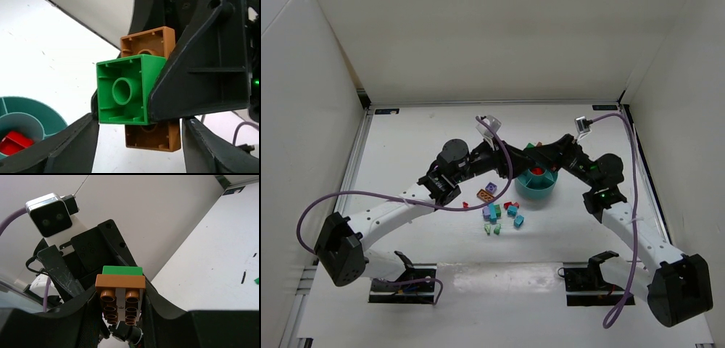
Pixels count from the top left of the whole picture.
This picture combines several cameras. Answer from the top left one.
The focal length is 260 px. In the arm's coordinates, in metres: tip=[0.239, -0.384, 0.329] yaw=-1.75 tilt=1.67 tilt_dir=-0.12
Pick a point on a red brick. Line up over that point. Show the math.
Red brick: at (14, 143)
Where the gripper would land: (138, 119)
Gap right in the picture ≈ -0.072 m
Gap up in the picture ≈ 0.095 m (measured in the arm's xy plane; from this camera angle, the point appears below the landing spot)
Picture right, in the arm's axes = (cos(yaw), sin(yaw)) = (cos(-1.75), sin(-1.75)) = (-0.178, -0.984)
Picture up, in the arm's axes = (-sin(yaw), cos(yaw)) = (0.984, -0.178)
Move = gap right × picture right + gap up × picture up = -0.072 × (-0.178, -0.984) + 0.095 × (0.984, -0.178) = (0.106, 0.054) m
New position = tip + move = (0.239, -0.384) + (0.106, 0.054) = (0.345, -0.330) m
Distance to move = √(0.106² + 0.054²) = 0.119 m
Already lined up (within 0.02 m)? 0.119 ≥ 0.02, so no
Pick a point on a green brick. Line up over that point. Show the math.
Green brick: at (122, 90)
Where the gripper would land: (138, 119)
Gap right in the picture ≈ -0.019 m
Gap up in the picture ≈ -0.003 m
Picture right, in the arm's axes = (cos(yaw), sin(yaw)) = (cos(-1.75), sin(-1.75)) = (-0.178, -0.984)
Picture up, in the arm's axes = (-sin(yaw), cos(yaw)) = (0.984, -0.178)
Move = gap right × picture right + gap up × picture up = -0.019 × (-0.178, -0.984) + (-0.003) × (0.984, -0.178) = (0.000, 0.019) m
New position = tip + move = (0.239, -0.384) + (0.000, 0.019) = (0.239, -0.365) m
Distance to move = √(0.000² + 0.019²) = 0.019 m
Already lined up (within 0.02 m)? 0.019 < 0.02, so yes
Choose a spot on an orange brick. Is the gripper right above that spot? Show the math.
Orange brick: at (147, 41)
Where the gripper would land: (138, 119)
Gap right in the picture ≈ -0.012 m (measured in the arm's xy plane; from this camera angle, the point appears right of the landing spot)
Gap up in the picture ≈ 0.023 m
Picture right, in the arm's axes = (cos(yaw), sin(yaw)) = (cos(-1.75), sin(-1.75)) = (-0.178, -0.984)
Picture up, in the arm's axes = (-sin(yaw), cos(yaw)) = (0.984, -0.178)
Move = gap right × picture right + gap up × picture up = -0.012 × (-0.178, -0.984) + 0.023 × (0.984, -0.178) = (0.025, 0.008) m
New position = tip + move = (0.239, -0.384) + (0.025, 0.008) = (0.264, -0.376) m
Distance to move = √(0.025² + 0.008²) = 0.026 m
Lined up (within 0.02 m)? 0.026 ≥ 0.02, so no
